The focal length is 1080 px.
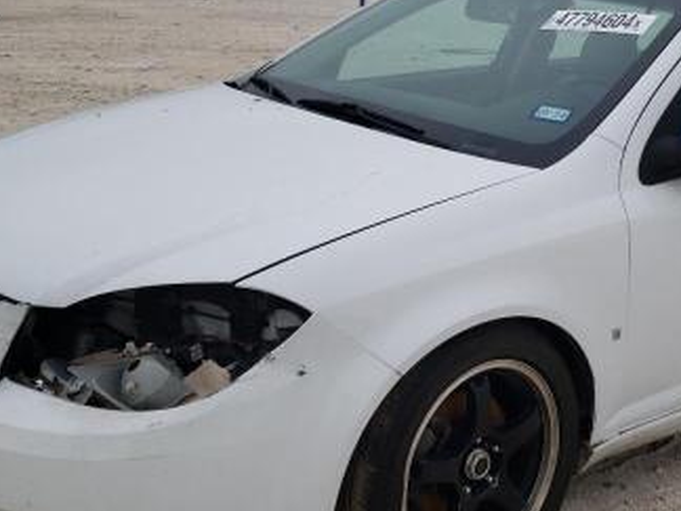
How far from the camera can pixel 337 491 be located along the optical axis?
8.08ft

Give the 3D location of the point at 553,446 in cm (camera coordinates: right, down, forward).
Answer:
(57, 51, 288)

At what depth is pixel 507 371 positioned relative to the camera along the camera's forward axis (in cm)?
272

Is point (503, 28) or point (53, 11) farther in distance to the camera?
point (53, 11)

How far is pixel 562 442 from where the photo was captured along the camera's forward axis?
2.88m

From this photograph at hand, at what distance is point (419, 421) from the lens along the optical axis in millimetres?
2522

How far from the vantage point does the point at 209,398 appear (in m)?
2.33

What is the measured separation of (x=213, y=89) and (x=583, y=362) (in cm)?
175

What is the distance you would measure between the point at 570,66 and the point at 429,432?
1.22m

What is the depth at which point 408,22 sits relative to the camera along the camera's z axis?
4.02m

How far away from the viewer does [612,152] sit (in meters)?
2.85

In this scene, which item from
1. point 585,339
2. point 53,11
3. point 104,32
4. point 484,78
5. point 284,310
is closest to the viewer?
point 284,310

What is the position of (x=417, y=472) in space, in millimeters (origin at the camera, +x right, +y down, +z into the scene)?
(187, 523, 2634)

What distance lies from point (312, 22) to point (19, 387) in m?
20.7

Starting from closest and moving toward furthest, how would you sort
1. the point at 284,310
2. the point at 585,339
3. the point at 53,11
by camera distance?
the point at 284,310 < the point at 585,339 < the point at 53,11

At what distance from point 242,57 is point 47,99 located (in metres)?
4.69

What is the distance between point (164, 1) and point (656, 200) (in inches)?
991

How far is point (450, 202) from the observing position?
261 cm

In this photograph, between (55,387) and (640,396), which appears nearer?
(55,387)

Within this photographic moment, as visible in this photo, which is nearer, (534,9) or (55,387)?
(55,387)

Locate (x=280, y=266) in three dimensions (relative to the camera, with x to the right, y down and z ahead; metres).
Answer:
(-0.13, 0.02, 2.39)

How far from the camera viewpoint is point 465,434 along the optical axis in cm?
271

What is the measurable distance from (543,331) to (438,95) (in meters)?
0.94
